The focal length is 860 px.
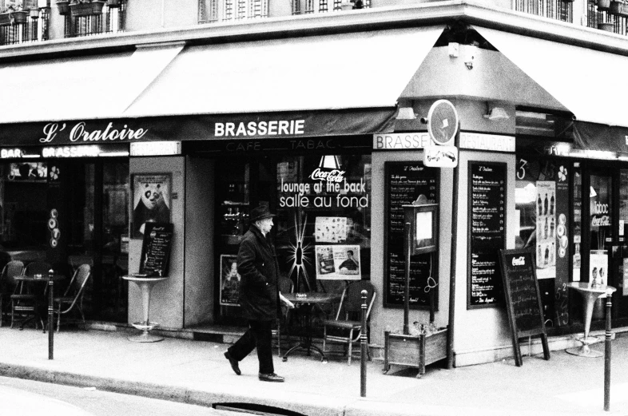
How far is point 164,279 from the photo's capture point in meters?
12.8

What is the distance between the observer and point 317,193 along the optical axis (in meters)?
12.2

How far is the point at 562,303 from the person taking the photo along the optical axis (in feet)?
41.5

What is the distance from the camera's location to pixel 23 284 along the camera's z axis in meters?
14.3

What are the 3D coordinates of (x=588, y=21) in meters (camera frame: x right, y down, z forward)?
(4.19, -2.84, 13.07)

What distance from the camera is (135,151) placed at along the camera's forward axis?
43.7 feet

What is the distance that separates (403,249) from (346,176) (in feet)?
4.90

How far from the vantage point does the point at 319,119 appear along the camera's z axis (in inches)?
404

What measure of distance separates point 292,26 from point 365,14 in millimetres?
1213

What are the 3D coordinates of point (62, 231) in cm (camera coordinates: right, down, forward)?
(-424, 39, 1445)

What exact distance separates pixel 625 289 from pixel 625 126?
12.1 ft

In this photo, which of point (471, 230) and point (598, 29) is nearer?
point (471, 230)

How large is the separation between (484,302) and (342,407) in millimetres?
3194

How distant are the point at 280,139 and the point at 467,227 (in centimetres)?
307

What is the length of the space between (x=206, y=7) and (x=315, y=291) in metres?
4.72

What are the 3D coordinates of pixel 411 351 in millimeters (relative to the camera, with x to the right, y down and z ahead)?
(1148, 1701, 10133)

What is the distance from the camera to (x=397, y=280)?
36.3 feet

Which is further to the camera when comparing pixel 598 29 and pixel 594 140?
pixel 598 29

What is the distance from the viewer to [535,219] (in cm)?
1226

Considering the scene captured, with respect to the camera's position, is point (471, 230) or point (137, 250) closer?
point (471, 230)

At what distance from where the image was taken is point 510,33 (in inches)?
450
